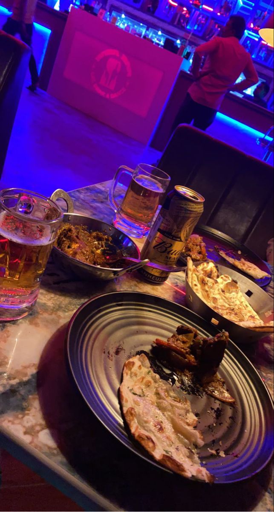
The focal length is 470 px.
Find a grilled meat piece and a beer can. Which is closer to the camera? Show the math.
Grilled meat piece: pixel (193, 350), depth ≈ 60.5 cm
Beer can: pixel (171, 231), depth ≈ 70.6 cm
Depths: 60.5 < 70.6
Answer: grilled meat piece
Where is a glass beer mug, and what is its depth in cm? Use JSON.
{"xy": [138, 199], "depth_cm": 87.6}
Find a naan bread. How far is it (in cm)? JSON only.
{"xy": [160, 419], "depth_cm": 51.6}
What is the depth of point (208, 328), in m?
0.677
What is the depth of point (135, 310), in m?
0.649
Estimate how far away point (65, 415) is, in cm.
49.7
